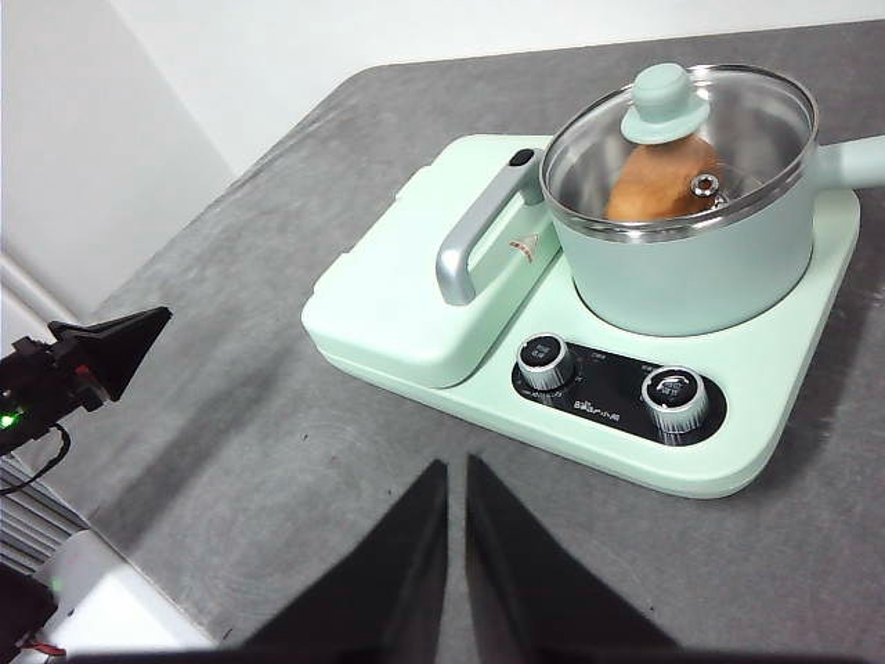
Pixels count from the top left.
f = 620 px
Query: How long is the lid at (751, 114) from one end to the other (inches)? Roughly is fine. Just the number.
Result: 6
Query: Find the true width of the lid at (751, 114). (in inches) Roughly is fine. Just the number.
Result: 4
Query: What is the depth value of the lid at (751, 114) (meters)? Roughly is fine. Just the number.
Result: 0.37
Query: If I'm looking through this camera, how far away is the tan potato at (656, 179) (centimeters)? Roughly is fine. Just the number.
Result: 37
